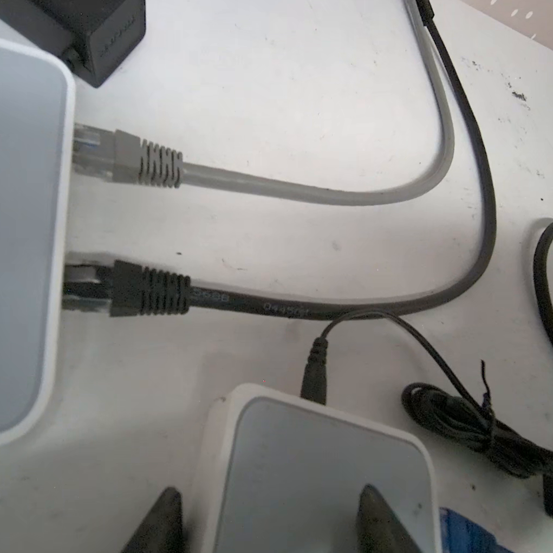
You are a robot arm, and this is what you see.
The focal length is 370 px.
Q1. Where do I need to move, side to side and up and down, to be pointing at the black power adapter seen at (80,17)?
a. right by 2.4 inches and down by 4.4 inches b. right by 2.4 inches and up by 4.4 inches c. left by 2.4 inches and up by 4.4 inches d. left by 2.4 inches and down by 4.4 inches
A1. c. left by 2.4 inches and up by 4.4 inches

Q2. How far past the fingertips, in the pointing direction, is the black power adapter seen at (80,17)?
a. 3.5 inches b. 1.8 inches
A2. a. 3.5 inches

